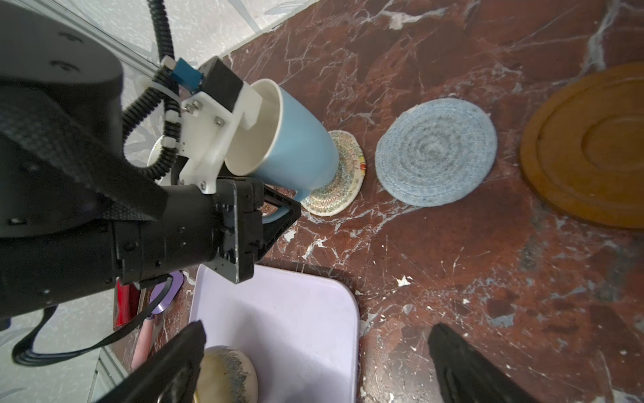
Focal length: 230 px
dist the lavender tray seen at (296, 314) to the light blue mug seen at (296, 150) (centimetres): 19.4
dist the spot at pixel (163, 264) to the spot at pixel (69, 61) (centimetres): 10.4
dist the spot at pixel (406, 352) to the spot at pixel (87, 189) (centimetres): 25.4
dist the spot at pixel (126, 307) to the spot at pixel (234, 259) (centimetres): 53.7
